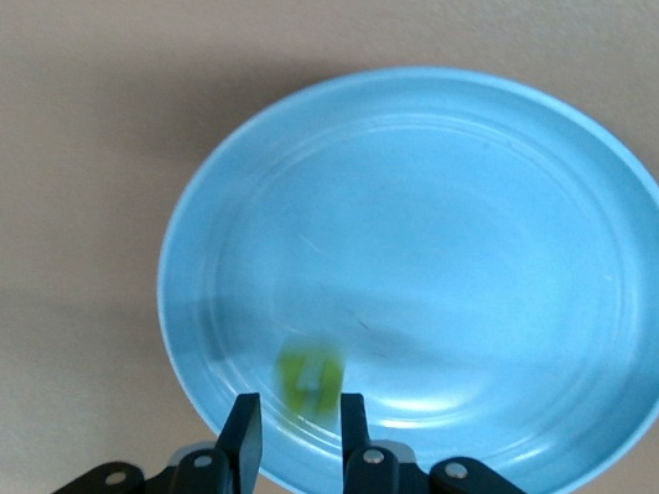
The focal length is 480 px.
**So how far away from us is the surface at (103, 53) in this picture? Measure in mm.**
182 mm.

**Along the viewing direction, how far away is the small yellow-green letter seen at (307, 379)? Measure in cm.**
21.9 cm.

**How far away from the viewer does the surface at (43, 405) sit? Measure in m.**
0.260 m.

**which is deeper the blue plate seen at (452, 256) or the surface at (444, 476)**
The blue plate seen at (452, 256).

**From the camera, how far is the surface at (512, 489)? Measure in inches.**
4.0 in.

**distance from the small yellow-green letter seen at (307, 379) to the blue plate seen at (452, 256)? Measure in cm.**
8.7 cm.

